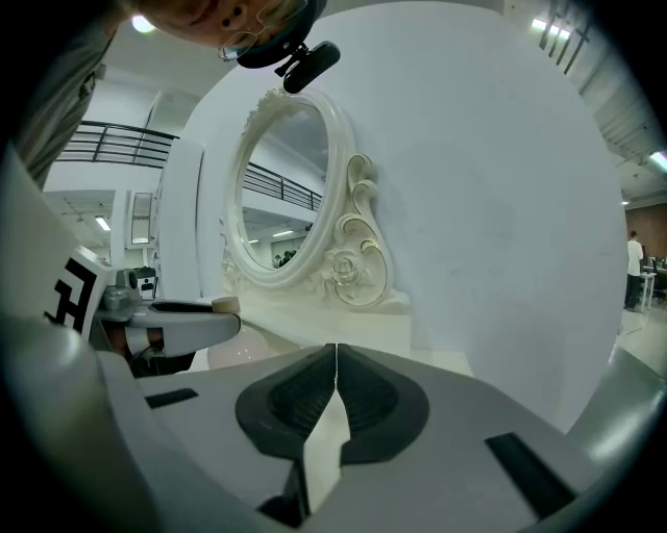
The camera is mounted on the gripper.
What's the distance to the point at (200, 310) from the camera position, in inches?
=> 5.8 inches
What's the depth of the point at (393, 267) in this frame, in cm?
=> 30.9 centimeters
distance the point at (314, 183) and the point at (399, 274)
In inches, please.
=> 12.2 inches
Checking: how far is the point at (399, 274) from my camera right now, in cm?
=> 30.4 centimeters
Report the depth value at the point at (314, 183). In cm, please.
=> 38.5 centimeters
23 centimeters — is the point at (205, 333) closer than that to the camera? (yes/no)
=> Yes
